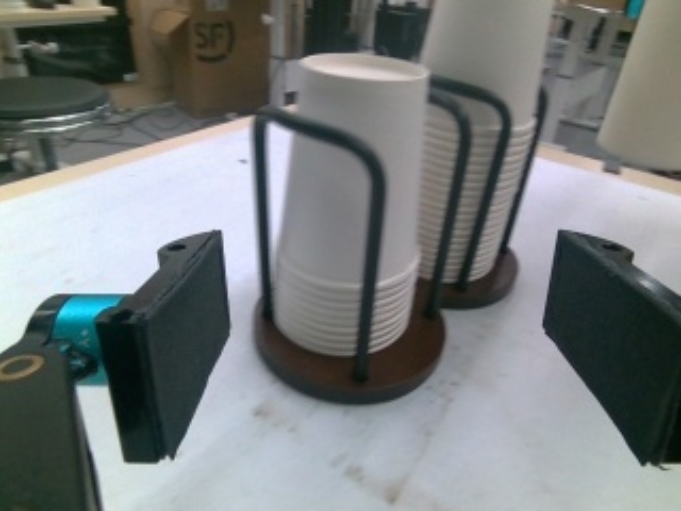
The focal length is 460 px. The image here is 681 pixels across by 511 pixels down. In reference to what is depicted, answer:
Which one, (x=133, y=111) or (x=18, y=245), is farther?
(x=133, y=111)

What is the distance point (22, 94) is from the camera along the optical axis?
97.0 cm

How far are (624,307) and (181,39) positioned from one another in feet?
8.44

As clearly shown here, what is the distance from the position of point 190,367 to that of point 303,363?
13.8 cm

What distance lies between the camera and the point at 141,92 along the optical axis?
2448mm

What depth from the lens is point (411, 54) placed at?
396.0cm

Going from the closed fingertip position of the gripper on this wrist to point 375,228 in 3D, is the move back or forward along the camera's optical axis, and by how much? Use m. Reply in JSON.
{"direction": "forward", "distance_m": 0.059}

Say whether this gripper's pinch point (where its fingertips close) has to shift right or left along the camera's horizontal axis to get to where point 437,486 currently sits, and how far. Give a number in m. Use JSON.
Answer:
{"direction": "right", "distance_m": 0.027}

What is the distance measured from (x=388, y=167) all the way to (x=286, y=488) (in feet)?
0.44

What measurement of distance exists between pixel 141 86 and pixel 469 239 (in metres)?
2.60

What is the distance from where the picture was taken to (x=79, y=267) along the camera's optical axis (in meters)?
0.29

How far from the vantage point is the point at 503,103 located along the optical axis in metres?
0.22

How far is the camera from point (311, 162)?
188mm

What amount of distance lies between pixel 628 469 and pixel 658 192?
0.42m

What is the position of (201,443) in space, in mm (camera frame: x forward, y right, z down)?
(194, -59, 79)

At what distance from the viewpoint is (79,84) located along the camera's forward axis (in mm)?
1069

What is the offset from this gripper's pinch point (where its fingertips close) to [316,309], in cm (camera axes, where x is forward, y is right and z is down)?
(10.3, -2.3, 1.9)

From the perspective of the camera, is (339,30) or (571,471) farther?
(339,30)

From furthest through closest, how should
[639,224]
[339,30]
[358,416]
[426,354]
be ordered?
[339,30] > [639,224] > [426,354] > [358,416]

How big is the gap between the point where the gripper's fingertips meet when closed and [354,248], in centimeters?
8.7

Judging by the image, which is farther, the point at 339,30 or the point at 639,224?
the point at 339,30

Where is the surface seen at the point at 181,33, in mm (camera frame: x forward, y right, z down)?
(2247, -775, -1089)

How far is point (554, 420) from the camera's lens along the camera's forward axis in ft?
0.72

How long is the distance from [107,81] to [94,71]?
73mm

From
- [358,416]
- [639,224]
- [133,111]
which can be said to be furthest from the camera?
[133,111]

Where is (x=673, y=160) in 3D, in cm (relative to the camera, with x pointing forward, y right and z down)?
(24.4, 17.9, -5.1)

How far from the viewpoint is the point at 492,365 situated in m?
0.25
